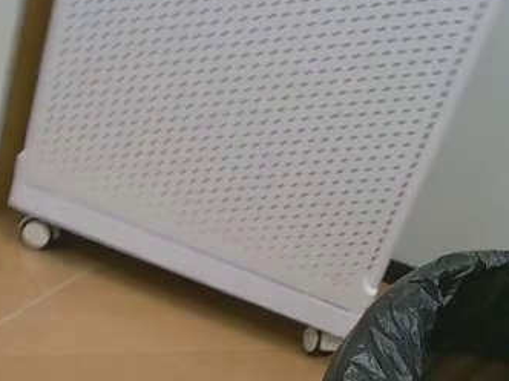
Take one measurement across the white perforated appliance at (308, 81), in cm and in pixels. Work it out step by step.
Actual size ≈ 54.3 cm
Edge pixels: (54, 6), (446, 122)
Size in pixels = √((446 - 54)² + (122 - 6)²) = 409 px
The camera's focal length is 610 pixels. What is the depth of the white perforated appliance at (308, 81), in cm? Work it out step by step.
Distance = focal length × actual size / size in pixels = 610 × 54.3 / 409 = 81.0 cm
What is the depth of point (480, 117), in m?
1.263
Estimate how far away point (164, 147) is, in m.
0.838
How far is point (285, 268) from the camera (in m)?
0.864
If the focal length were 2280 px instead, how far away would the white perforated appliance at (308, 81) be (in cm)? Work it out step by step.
Distance = focal length × actual size / size in pixels = 2280 × 54.3 / 409 = 302.7 cm
